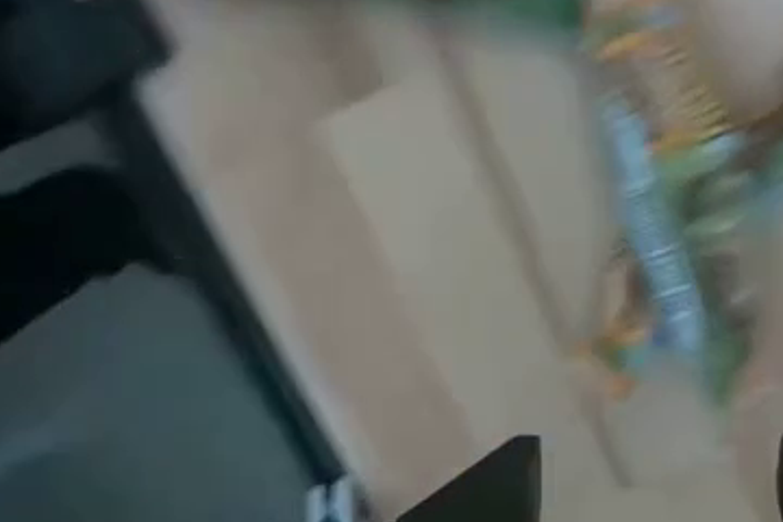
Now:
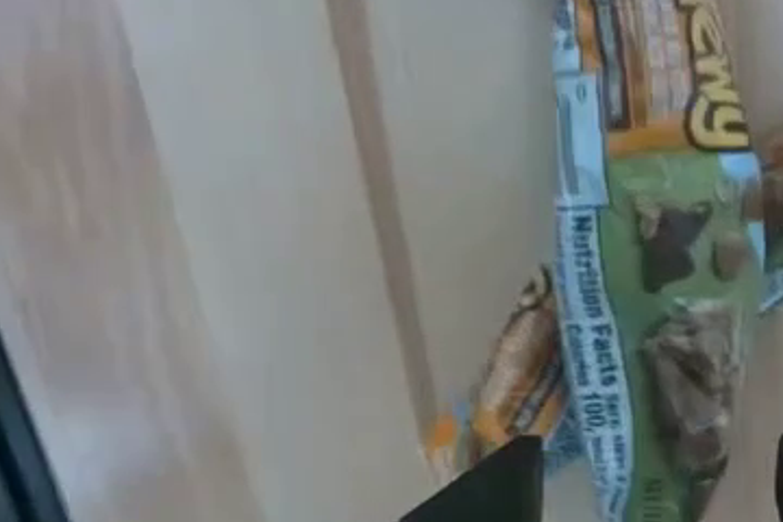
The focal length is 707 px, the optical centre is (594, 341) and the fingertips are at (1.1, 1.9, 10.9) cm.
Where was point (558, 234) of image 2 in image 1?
[627, 207]
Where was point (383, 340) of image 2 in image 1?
[526, 297]
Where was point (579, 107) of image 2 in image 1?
[627, 134]
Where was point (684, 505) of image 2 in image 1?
[736, 343]
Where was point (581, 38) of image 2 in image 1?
[621, 102]
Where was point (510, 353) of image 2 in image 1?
[614, 281]
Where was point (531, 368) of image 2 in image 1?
[629, 286]
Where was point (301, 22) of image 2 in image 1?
[444, 121]
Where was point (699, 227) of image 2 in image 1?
[708, 183]
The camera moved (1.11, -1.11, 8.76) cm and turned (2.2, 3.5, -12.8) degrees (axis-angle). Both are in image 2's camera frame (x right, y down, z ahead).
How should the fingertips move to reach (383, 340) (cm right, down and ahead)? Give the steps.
In image 1: (526, 297)
Lens distortion: small
Corrected for the turn = (526, 297) rotated by (-2.2, -3.5, 12.8) degrees = (491, 305)
Disparity in x = 491 - 383 = 108 px
Pixels from centre = 491 - 594 = -103 px
Depth = (focal length · move right - pixels from centre · move ahead) / disparity = (707 · 1.11 - (-103) · 8.76) / 108 = (784.77 - (-902.28)) / 108 = 1687.05 / 108 = 15.6 cm
Right of the camera = (x - centre x) · depth / focal length = (383 - 594) · 15.6 / 707 = -4.7 cm
Down from the camera = (y - centre y) · depth / focal length = (340 - 341) · 15.6 / 707 = 0.0 cm
From the fingertips = (right, down, depth) - fingertips = (-4.7, 0.0, 15.6) - (1.1, 1.9, 10.9) = (-5.8, -1.9, 4.7) cm
Between the fingers? no
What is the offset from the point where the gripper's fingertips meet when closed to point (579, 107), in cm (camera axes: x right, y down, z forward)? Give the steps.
In image 1: (627, 134)
Lens distortion: small
Corrected for the turn = (627, 134) rotated by (-2.2, -3.5, 12.8) degrees = (625, 171)
Disparity in y = 171 - 107 = 64 px
Pixels from centre = 171 - 341 = -170 px
Depth = (focal length · move down - pixels from centre · move ahead) / disparity = (707 · (-1.11) - (-170) · 8.76) / 64 = (-784.77 - (-1489.2)) / 64 = 704.43 / 64 = 11.0 cm
Right of the camera = (x - centre x) · depth / focal length = (579 - 594) · 11.0 / 707 = -0.2 cm
Down from the camera = (y - centre y) · depth / focal length = (107 - 341) · 11.0 / 707 = -3.6 cm
From the fingertips = (right, down, depth) - fingertips = (-0.2, -3.6, 11.0) - (1.1, 1.9, 10.9) = (-1.3, -5.5, 0.1) cm
Between the fingers? no
